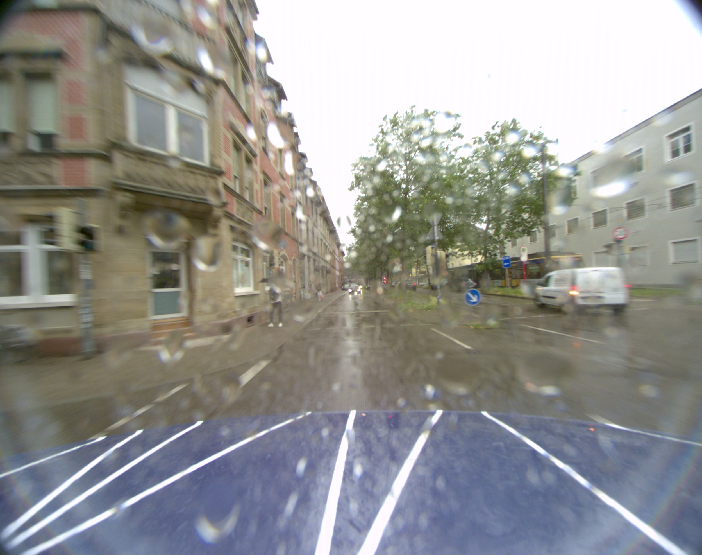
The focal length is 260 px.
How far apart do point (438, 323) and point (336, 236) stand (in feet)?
144

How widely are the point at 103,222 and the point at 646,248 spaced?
107 feet

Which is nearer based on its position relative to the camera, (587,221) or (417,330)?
(417,330)

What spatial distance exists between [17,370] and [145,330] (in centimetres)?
228

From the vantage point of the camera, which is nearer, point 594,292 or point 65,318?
point 65,318

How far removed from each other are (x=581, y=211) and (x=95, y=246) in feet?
118

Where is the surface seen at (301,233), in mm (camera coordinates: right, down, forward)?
(-4077, -3562, 20951)

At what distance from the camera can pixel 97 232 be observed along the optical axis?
19.6 feet

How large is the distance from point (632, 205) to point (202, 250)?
3148 centimetres

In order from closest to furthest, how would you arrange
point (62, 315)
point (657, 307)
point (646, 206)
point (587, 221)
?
point (62, 315) → point (657, 307) → point (646, 206) → point (587, 221)

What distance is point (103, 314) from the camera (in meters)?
5.97

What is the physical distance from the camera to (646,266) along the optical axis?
66.2 ft

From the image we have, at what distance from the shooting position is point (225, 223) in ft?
27.0

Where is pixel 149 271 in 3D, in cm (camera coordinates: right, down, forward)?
(-561, -16, 715)

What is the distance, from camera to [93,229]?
5959 millimetres

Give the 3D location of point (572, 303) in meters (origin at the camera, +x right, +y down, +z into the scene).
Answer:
(8.11, 0.96, 9.27)

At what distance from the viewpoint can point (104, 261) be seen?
6.04 m

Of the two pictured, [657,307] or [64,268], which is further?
[657,307]

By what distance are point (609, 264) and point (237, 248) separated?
31.1 meters

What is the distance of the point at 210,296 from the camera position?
762cm

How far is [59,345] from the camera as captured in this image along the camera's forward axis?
583cm

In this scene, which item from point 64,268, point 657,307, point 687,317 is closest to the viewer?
point 64,268

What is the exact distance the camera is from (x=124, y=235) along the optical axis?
623 cm
